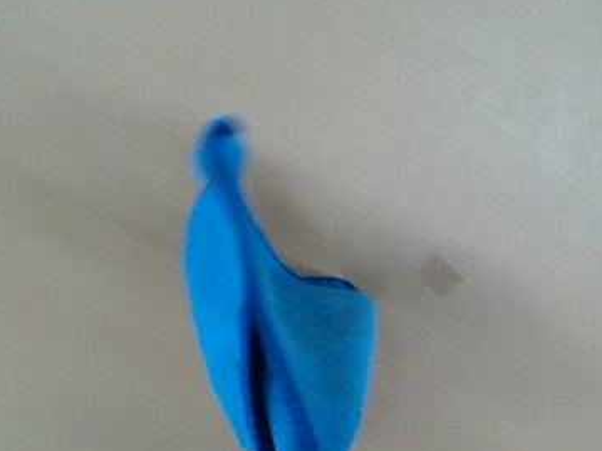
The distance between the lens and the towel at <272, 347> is 16 centimeters.
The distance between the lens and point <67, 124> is 58 centimeters.
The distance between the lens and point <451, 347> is 52 centimeters.
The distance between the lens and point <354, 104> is 52 centimeters.
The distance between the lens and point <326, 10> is 52 centimeters.
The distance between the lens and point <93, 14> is 56 centimeters.
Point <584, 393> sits 50 centimeters from the camera.
